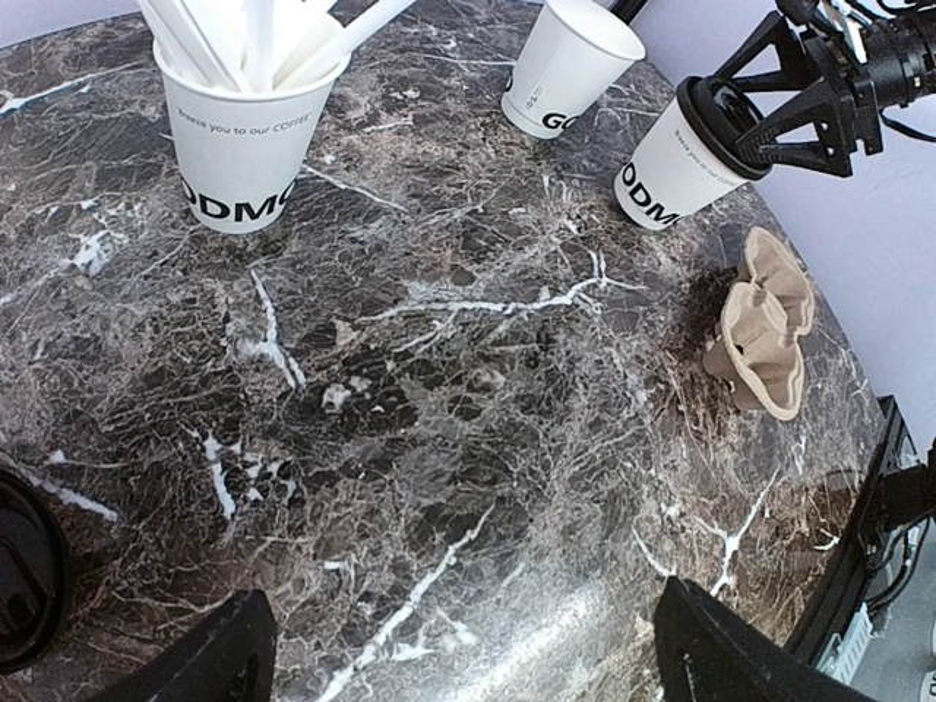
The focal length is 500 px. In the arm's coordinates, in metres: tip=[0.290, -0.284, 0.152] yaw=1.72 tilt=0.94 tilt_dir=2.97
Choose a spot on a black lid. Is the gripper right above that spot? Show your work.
Black lid: at (720, 113)
Going straight down, the gripper lands at: (343, 596)
Offset right in the picture ≈ 0.188 m
Offset up in the picture ≈ 0.270 m
Picture right, in the arm's axes = (cos(yaw), sin(yaw)) = (cos(1.72), sin(1.72)) = (-0.149, 0.989)
Picture up, in the arm's axes = (-sin(yaw), cos(yaw)) = (-0.989, -0.149)
Move = offset right × picture right + offset up × picture up = 0.188 × (-0.149, 0.989) + 0.270 × (-0.989, -0.149) = (-0.295, 0.146) m
Target = tip + move = (0.290, -0.284) + (-0.295, 0.146) = (-0.005, -0.138) m
Length of the move = √((-0.295)² + 0.146²) = 0.329 m
Lined up (within 0.02 m)? 0.329 ≥ 0.02, so no
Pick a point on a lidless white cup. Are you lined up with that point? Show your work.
Lidless white cup: at (579, 47)
Going straight down, the gripper lands at: (343, 596)
Offset right in the picture ≈ 0.109 m
Offset up in the picture ≈ 0.337 m
Picture right, in the arm's axes = (cos(yaw), sin(yaw)) = (cos(1.72), sin(1.72)) = (-0.149, 0.989)
Picture up, in the arm's axes = (-sin(yaw), cos(yaw)) = (-0.989, -0.149)
Move = offset right × picture right + offset up × picture up = 0.109 × (-0.149, 0.989) + 0.337 × (-0.989, -0.149) = (-0.350, 0.058) m
Target = tip + move = (0.290, -0.284) + (-0.350, 0.058) = (-0.060, -0.226) m
Length of the move = √((-0.350)² + 0.058²) = 0.355 m
Lined up (within 0.02 m)? 0.355 ≥ 0.02, so no
